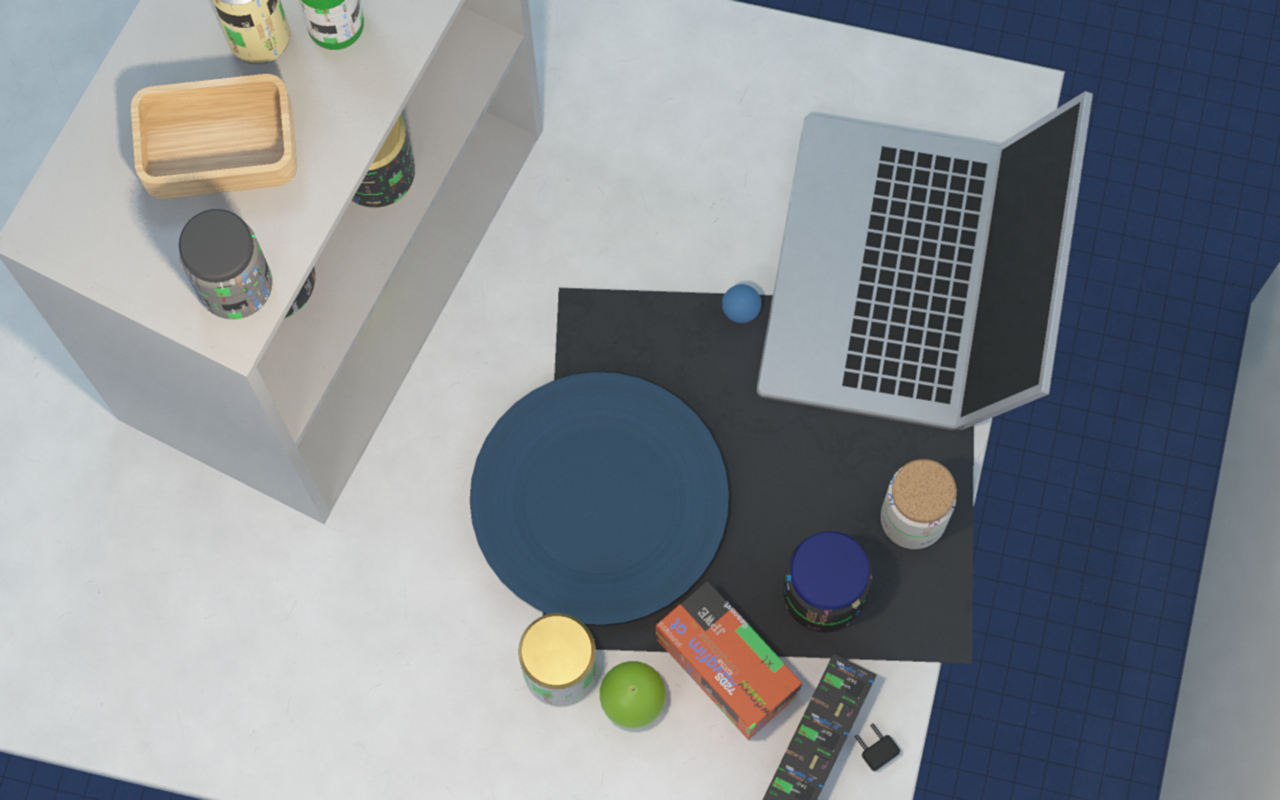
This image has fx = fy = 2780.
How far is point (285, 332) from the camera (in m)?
2.57
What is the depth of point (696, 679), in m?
2.74
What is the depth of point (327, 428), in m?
2.82
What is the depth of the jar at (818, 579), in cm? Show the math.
True size: about 8.1 cm
Opposite edges: (786, 570), (867, 593)
Size in pixels = sqrt((867 - 786)^2 + (593 - 570)^2) = 84 px
Distance from the camera = focal length * true size / size in pixels = 2780 * 8.1 / 84 = 268.1 cm
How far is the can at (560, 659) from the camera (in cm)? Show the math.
True size: about 7.1 cm
Opposite edges: (521, 667), (595, 652)
Size in pixels = sqrt((595 - 521)^2 + (667 - 652)^2) = 76 px
Distance from the camera = focal length * true size / size in pixels = 2780 * 7.1 / 76 = 259.7 cm
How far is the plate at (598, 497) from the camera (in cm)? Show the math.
True size: about 25.8 cm
Opposite edges: (475, 465), (723, 530)
Size in pixels = sqrt((723 - 475)^2 + (530 - 465)^2) = 256 px
Distance from the camera = focal length * true size / size in pixels = 2780 * 25.8 / 256 = 280.2 cm
